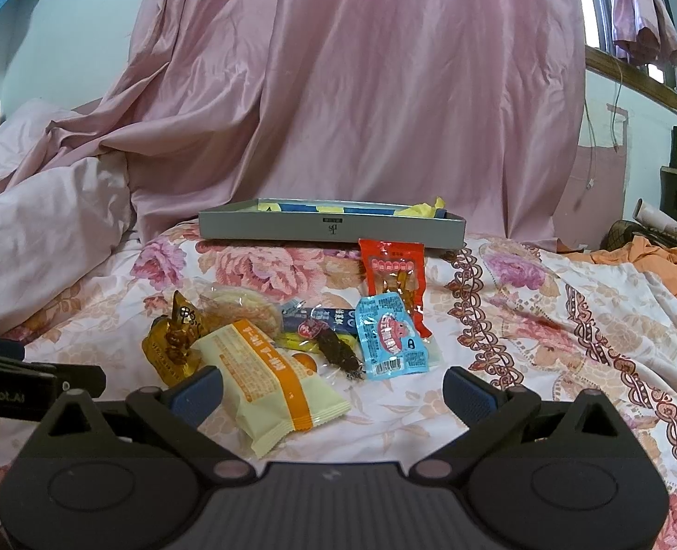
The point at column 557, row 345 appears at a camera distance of 33.7 cm.
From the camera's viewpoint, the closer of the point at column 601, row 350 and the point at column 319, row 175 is the point at column 601, row 350.
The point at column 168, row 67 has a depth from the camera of 54.2 cm.
